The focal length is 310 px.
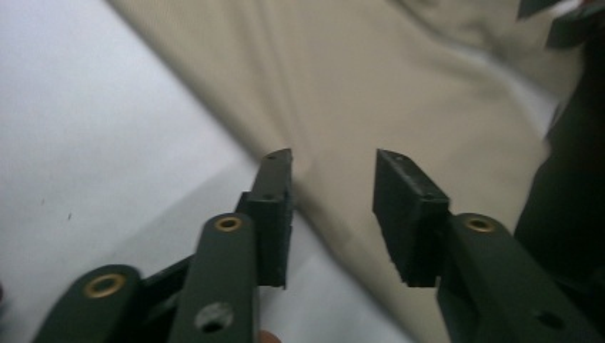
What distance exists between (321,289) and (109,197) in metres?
0.08

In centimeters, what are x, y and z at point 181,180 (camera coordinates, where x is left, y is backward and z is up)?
(4.7, -11.9, -0.3)

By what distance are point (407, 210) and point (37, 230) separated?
0.374 feet

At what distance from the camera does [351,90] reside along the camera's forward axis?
0.556 ft

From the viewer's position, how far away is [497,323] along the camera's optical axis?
0.05 metres

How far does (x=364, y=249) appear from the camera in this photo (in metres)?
0.11

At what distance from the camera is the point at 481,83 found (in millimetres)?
202

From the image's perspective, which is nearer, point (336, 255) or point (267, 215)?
point (267, 215)

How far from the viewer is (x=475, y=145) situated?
0.557 ft

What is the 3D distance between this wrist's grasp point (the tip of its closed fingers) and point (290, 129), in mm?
37

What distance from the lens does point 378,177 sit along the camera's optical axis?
0.333 feet

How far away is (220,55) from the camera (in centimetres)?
15.8

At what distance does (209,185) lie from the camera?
0.398 feet

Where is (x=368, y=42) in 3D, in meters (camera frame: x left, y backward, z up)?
(-0.042, -0.195, 0.082)

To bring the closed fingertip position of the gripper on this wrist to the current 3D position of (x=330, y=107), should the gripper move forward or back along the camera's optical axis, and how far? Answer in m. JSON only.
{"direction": "forward", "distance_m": 0.045}

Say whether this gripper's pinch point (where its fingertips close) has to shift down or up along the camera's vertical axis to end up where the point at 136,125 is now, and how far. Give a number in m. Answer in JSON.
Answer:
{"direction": "up", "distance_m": 0.021}

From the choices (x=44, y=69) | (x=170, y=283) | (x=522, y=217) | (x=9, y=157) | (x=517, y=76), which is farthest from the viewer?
(x=517, y=76)

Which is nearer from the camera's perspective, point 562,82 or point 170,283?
point 170,283

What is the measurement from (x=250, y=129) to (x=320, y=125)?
32mm

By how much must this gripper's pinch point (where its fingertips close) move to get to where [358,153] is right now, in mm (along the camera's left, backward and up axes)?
(-16, -29, 10)

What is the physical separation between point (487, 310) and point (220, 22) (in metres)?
0.18

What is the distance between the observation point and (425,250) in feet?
0.25

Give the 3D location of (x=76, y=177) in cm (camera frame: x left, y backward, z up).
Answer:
(8.1, -11.0, -0.2)

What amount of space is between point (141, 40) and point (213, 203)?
0.309 ft

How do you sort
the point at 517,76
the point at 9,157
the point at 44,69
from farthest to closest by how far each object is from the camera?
1. the point at 517,76
2. the point at 44,69
3. the point at 9,157

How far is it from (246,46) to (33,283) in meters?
0.13

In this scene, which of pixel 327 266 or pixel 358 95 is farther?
pixel 358 95
